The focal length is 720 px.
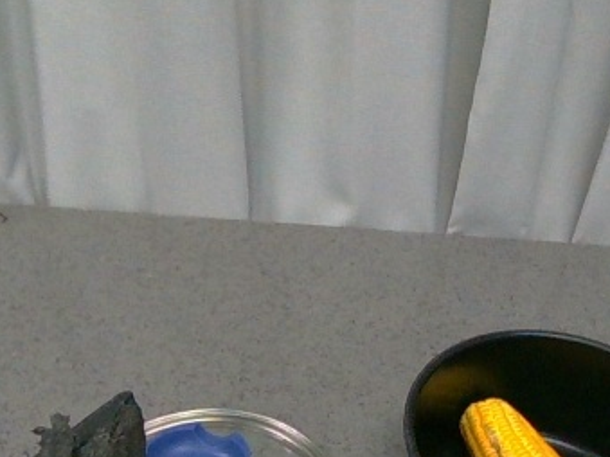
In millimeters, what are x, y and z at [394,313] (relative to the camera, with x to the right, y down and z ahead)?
(75, 71, 590)

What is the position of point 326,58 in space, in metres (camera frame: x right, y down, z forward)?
(0.020, -0.147, 0.641)

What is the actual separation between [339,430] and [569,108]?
1.202 feet

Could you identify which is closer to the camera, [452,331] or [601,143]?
[452,331]

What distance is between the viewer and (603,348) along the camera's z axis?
414mm

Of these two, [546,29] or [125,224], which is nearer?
[546,29]

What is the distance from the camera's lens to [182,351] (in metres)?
0.546

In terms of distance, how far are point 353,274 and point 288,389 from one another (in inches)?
6.46

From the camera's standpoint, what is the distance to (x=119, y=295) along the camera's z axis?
60.9cm

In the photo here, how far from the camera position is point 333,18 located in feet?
2.044

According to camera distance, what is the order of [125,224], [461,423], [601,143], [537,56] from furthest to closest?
[125,224], [601,143], [537,56], [461,423]

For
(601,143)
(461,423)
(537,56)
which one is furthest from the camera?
(601,143)

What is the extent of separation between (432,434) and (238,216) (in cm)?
36.8

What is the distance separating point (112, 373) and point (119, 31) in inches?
11.88

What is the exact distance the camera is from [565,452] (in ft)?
1.439

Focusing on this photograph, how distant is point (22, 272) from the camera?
2.109 feet

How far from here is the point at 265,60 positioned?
25.72 inches

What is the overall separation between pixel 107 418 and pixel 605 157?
63.3cm

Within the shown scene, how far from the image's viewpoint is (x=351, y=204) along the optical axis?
708mm

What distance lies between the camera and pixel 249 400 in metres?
0.498

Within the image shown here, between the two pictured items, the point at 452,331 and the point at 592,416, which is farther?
the point at 452,331

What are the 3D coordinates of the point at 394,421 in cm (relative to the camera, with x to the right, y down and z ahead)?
(6.1, 13.2, 47.8)

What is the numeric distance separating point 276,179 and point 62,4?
235mm
